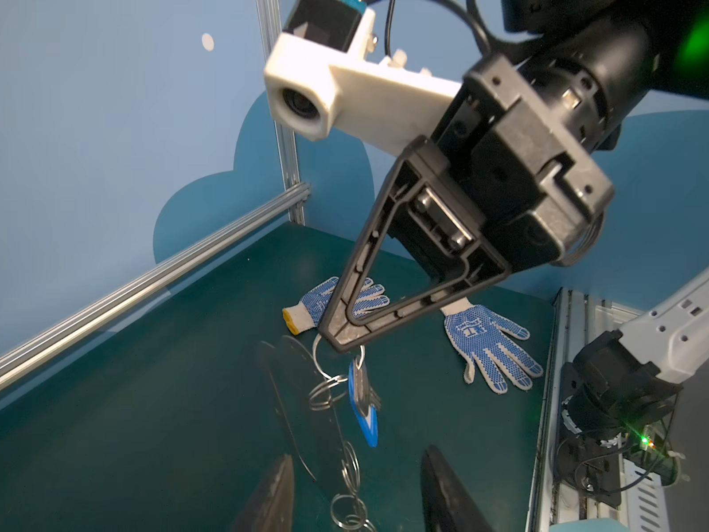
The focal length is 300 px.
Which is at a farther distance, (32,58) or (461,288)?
(32,58)

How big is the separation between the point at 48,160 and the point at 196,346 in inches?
13.08

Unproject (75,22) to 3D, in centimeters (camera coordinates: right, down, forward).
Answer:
(-38.3, -31.0, 44.0)

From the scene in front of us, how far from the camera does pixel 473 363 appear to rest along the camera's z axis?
0.490 metres

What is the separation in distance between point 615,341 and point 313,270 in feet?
1.794

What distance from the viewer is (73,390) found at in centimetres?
45.6

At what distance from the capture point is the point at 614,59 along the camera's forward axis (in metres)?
0.130

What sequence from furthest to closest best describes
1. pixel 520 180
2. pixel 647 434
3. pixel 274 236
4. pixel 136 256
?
pixel 274 236
pixel 136 256
pixel 647 434
pixel 520 180

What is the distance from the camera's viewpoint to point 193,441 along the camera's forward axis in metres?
0.398

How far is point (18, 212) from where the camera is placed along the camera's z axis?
428mm

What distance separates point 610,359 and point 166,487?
56.2cm

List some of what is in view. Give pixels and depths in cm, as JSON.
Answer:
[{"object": "keys", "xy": [365, 404], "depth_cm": 12.6}]

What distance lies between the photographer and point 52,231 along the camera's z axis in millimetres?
463

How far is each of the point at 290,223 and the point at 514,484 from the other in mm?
752

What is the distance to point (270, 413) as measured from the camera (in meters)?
0.432

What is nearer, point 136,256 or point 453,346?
point 453,346

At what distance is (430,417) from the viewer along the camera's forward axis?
0.431m

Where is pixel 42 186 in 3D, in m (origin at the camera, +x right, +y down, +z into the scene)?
(-0.457, -0.107, 0.445)
